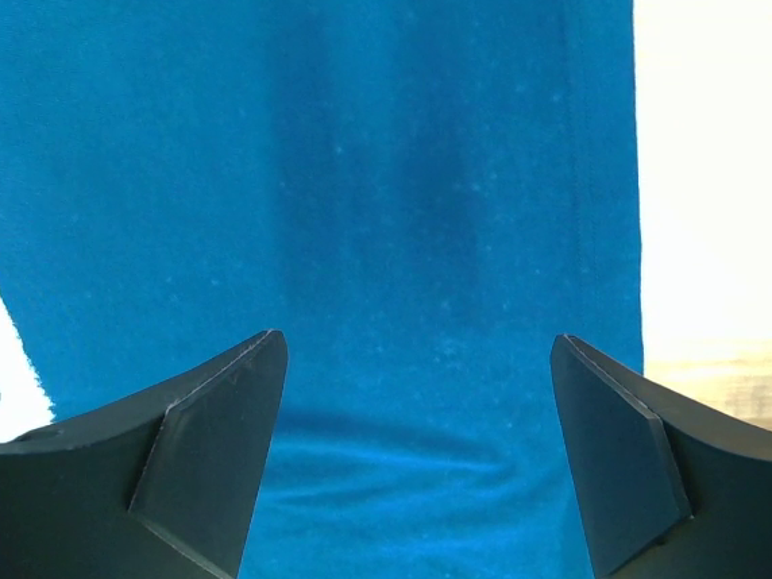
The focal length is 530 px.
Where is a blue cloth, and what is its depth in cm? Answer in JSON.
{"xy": [370, 159], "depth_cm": 21.0}
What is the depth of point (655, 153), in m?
0.21
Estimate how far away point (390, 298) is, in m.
0.23
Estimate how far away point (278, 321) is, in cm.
23.0
